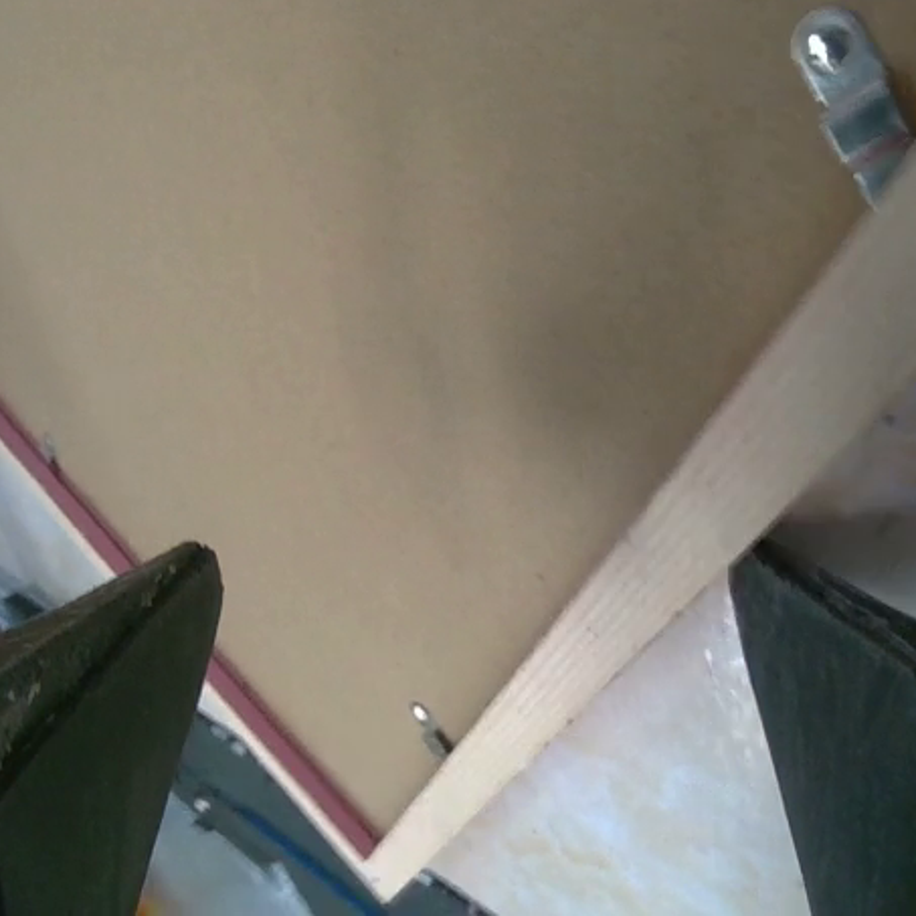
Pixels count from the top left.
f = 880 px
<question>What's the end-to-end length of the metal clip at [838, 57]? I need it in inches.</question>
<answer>0.8 inches.</answer>
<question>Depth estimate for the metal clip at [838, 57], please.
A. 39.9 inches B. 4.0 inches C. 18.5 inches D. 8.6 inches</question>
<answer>B</answer>
